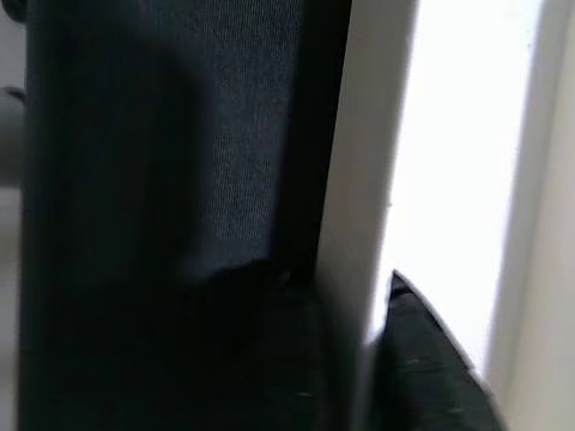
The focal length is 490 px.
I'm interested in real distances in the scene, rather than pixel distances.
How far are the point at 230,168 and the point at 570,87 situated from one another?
0.332 ft

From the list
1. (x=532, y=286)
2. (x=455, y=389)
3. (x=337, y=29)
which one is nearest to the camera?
(x=455, y=389)

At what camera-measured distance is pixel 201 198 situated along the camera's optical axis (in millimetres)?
116

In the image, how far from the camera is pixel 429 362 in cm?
6.7

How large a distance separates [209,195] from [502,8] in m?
0.09

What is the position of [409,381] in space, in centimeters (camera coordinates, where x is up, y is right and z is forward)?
(-2.2, 1.6, 6.5)

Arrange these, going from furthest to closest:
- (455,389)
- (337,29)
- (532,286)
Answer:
1. (532,286)
2. (337,29)
3. (455,389)

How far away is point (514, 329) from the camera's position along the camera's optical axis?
13.9 centimetres

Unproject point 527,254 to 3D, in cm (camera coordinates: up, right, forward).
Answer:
(-1.1, 7.0, 14.2)

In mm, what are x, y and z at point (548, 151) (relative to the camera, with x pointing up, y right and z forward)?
(18, 76, 142)

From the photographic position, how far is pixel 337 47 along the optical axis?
10.2 cm

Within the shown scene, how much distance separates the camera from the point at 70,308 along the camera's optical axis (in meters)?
0.10

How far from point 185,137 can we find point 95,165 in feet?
0.07

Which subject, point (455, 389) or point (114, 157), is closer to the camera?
point (455, 389)

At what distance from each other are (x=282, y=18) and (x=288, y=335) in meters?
0.07

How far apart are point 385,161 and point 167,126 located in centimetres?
6.2

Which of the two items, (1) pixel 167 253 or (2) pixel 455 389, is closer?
(2) pixel 455 389

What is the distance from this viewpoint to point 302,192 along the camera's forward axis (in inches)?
4.28

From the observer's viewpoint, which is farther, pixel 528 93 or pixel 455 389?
pixel 528 93

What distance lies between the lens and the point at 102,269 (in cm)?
10.6

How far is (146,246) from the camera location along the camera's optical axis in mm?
110

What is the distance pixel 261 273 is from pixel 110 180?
0.04 metres

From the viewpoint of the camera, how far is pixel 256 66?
4.26 inches
